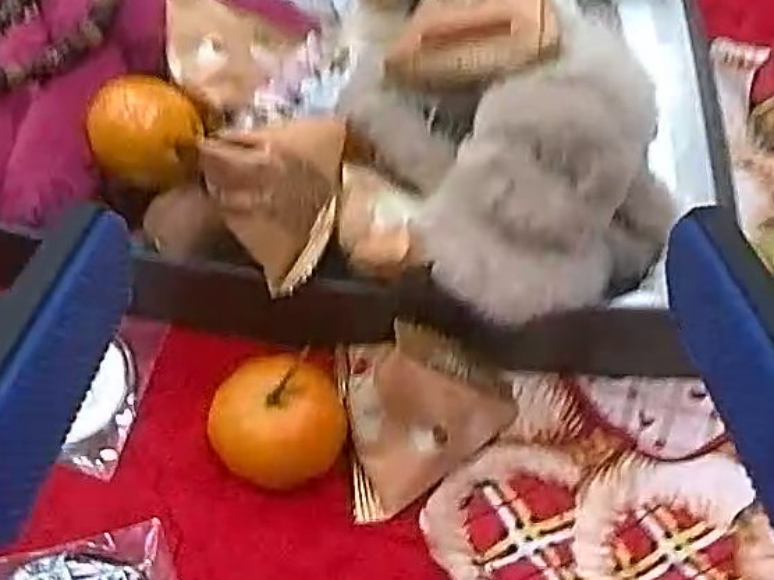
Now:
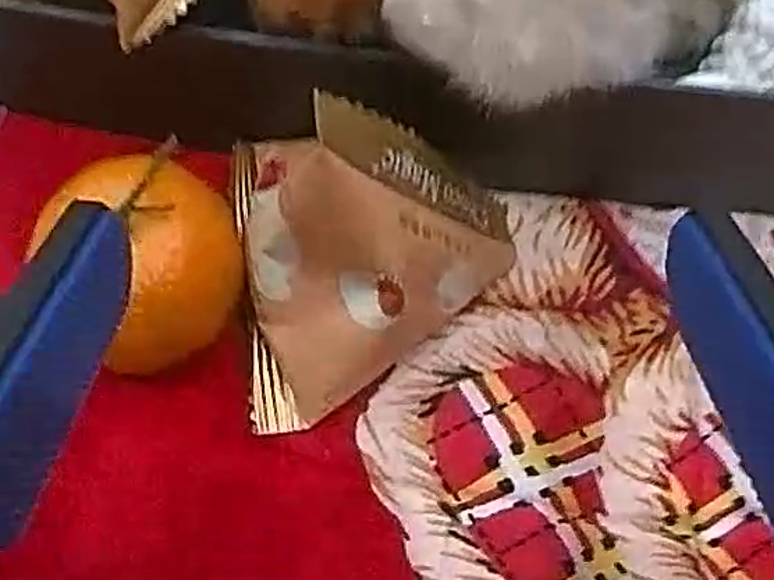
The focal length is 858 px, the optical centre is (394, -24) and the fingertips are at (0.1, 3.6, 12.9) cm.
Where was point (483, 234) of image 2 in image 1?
[497, 398]
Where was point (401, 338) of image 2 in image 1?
[446, 462]
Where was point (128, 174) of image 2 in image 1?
[270, 370]
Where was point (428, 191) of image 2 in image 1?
[462, 374]
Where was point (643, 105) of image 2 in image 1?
[592, 318]
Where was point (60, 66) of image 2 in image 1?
[218, 300]
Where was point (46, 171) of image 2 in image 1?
[205, 368]
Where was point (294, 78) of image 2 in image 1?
[380, 310]
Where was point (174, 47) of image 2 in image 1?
[303, 292]
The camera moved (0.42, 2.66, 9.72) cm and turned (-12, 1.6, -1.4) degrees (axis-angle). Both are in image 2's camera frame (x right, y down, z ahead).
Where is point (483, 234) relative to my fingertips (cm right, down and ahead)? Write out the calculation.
In image 1: (497, 398)
Lens distortion: too large to triangulate
Estimated depth ≈ 15.0 cm
Right of the camera ≈ 1.6 cm
Down from the camera ≈ 4.7 cm
Offset = (right, down, depth) - fingertips = (1.6, 4.7, 15.0) - (0.1, 3.6, 12.9) = (1.5, 1.1, 2.1) cm
Would closing now pinch that exact spot? no
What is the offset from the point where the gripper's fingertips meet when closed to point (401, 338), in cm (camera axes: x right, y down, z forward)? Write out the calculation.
In image 1: (446, 462)
Lens distortion: too large to triangulate
Estimated depth ≈ 13.5 cm
Right of the camera ≈ 0.1 cm
Down from the camera ≈ 6.1 cm
Offset = (right, down, depth) - fingertips = (0.1, 6.1, 13.5) - (0.1, 3.6, 12.9) = (0.0, 2.5, 0.6) cm
Would closing now pinch that exact spot? no
